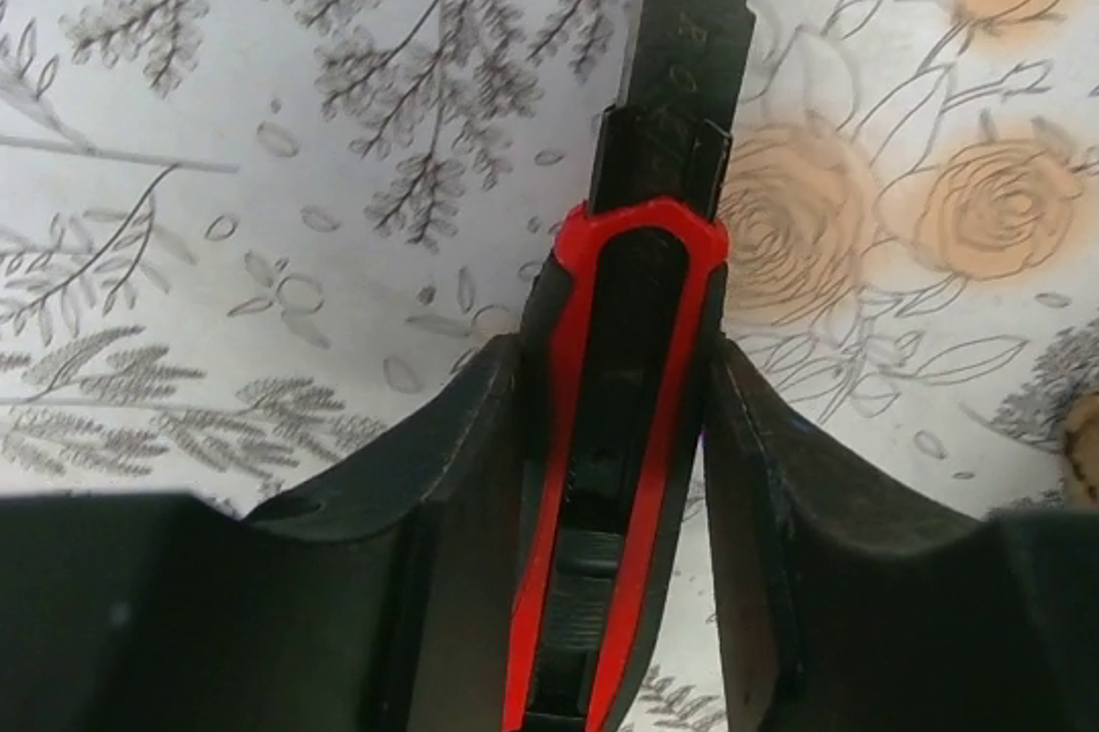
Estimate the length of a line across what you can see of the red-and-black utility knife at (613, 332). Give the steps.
Physical span ≈ 3.0 cm
Edges: (524, 316), (707, 350)
Span in the image = √((707 − 524)² + (350 − 316)²) = 186 px
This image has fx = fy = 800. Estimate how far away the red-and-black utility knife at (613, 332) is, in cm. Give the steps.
Distance from the camera = focal length × physical span ÷ span in the image = 800 × 3.0 ÷ 186 = 12.9 cm
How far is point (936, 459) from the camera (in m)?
0.162
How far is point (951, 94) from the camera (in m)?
0.130
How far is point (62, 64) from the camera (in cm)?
12.9
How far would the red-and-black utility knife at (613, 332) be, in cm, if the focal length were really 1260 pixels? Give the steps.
Distance from the camera = focal length × physical span ÷ span in the image = 1260 × 3.0 ÷ 186 = 20.3 cm
